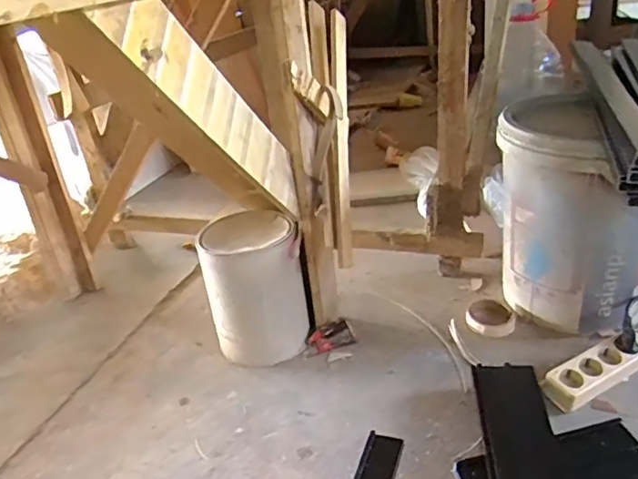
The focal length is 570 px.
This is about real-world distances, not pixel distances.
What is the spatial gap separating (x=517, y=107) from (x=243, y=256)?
1.973 feet

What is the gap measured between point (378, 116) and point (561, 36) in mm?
740

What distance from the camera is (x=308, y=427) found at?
891 mm

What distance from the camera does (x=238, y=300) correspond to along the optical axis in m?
0.967

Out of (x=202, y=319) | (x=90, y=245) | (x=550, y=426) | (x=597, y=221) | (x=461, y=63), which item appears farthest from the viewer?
(x=90, y=245)

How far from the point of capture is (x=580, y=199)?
904 millimetres

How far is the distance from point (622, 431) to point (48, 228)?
3.671ft

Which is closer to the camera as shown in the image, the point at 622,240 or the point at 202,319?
the point at 622,240

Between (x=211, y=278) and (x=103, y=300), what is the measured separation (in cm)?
42.0

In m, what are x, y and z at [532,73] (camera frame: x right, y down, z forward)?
(0.644, -0.500, 1.700)

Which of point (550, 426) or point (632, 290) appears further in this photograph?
point (632, 290)

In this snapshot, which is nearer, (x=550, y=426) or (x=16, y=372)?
(x=550, y=426)

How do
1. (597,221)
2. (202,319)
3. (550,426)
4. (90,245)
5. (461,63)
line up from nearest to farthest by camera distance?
(550,426), (597,221), (461,63), (202,319), (90,245)

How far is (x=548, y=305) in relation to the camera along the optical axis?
101.9 centimetres

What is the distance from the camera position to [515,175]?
968mm

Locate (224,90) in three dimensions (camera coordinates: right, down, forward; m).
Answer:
(-0.121, -0.191, 0.745)

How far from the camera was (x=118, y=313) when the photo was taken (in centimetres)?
122.1

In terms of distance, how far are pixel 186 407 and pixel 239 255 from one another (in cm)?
27.3

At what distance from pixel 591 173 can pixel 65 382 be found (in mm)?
956

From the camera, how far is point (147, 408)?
95.7cm

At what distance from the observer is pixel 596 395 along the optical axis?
858 mm

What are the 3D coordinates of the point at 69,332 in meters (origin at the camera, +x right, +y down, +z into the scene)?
(-0.505, 0.189, 1.188)

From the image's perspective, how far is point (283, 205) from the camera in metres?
0.921
